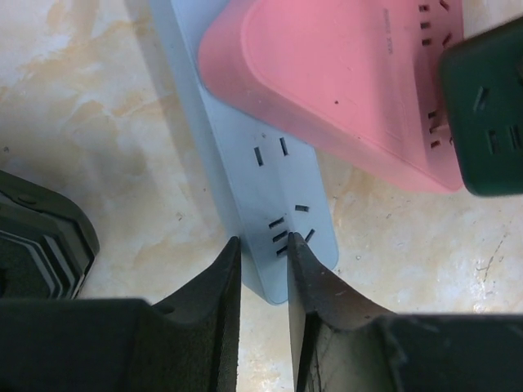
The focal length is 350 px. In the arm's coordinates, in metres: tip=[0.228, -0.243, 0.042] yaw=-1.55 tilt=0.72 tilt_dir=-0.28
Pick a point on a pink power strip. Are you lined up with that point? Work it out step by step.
Pink power strip: at (320, 64)
Spot straight below the gripper: (267, 241)
Error right in the picture ≈ 0.011 m
Error up in the picture ≈ 0.068 m
Picture right, in the arm's axes = (cos(yaw), sin(yaw)) = (cos(-1.55), sin(-1.55)) = (0.021, -1.000)
Picture up, in the arm's axes = (-sin(yaw), cos(yaw)) = (1.000, 0.021)
Move = error right * picture right + error up * picture up = 0.011 * (0.021, -1.000) + 0.068 * (1.000, 0.021) = (0.068, -0.010) m
Target = tip + move = (0.228, -0.243) + (0.068, -0.010) = (0.296, -0.253) m
Distance to move = sqrt(0.068^2 + (-0.010)^2) = 0.069 m
Lined up (within 0.02 m)? 0.069 >= 0.02, so no
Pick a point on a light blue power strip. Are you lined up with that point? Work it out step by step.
Light blue power strip: at (260, 163)
Spot straight below the gripper: (267, 241)
Error right in the picture ≈ -0.003 m
Error up in the picture ≈ 0.033 m
Picture right, in the arm's axes = (cos(yaw), sin(yaw)) = (cos(-1.55), sin(-1.55)) = (0.021, -1.000)
Picture up, in the arm's axes = (-sin(yaw), cos(yaw)) = (1.000, 0.021)
Move = error right * picture right + error up * picture up = -0.003 * (0.021, -1.000) + 0.033 * (1.000, 0.021) = (0.033, 0.004) m
Target = tip + move = (0.228, -0.243) + (0.033, 0.004) = (0.261, -0.239) m
Distance to move = sqrt(0.033^2 + 0.004^2) = 0.033 m
Lined up (within 0.02 m)? 0.033 >= 0.02, so no
